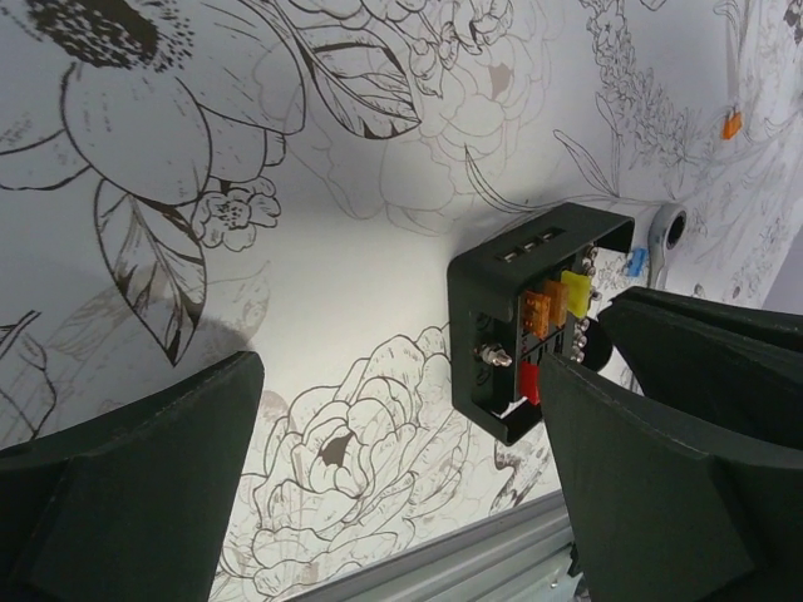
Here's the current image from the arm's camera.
**Question:** How much more forward travel do the fingers need to be level with the blue fuse seen at x=636, y=262?
**Answer:** roughly 13.9 cm

**Question:** Along the approach direction, how far is the yellow fuse seen at x=579, y=282 past the fingertips?
**Answer:** roughly 5.4 cm

**Question:** Which way, and how far, should the hand shift sideways to be centered on the yellow fuse seen at x=579, y=282?
**Answer:** 8.0 cm right

**Question:** Looking down from my wrist, is the blue fuse seen at x=636, y=262 off to my left? Yes or no?
**Answer:** no

